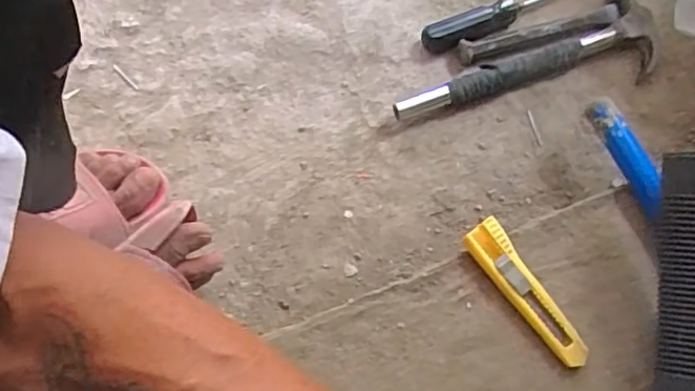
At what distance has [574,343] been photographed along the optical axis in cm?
51.8

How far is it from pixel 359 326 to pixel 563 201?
0.245 meters

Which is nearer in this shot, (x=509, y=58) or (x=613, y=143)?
(x=613, y=143)

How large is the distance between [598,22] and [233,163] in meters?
0.406

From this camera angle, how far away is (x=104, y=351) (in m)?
0.244

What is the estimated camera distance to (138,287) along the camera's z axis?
0.259m

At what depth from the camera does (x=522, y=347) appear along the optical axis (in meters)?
0.523

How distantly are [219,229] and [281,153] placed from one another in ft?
0.310

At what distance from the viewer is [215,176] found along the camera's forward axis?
0.590 m

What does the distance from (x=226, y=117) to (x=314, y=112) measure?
8.6 centimetres

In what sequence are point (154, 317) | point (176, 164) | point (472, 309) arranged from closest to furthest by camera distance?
1. point (154, 317)
2. point (472, 309)
3. point (176, 164)

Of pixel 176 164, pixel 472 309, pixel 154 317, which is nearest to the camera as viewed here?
pixel 154 317

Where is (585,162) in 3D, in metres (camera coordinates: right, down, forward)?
(0.238, -0.033, 0.626)

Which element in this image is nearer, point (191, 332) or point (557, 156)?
point (191, 332)

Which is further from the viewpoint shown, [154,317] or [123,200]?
[123,200]

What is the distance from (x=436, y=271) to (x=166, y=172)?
0.881 feet

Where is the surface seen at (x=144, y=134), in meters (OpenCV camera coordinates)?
(-0.195, -0.059, 0.600)

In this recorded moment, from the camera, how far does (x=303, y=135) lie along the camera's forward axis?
2.015 ft

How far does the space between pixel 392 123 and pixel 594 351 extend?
10.99 inches

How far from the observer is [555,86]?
0.646 metres

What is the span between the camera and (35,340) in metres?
0.246

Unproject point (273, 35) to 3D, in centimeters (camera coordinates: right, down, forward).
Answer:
(-7.5, -16.2, 63.3)

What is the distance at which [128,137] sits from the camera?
601 mm
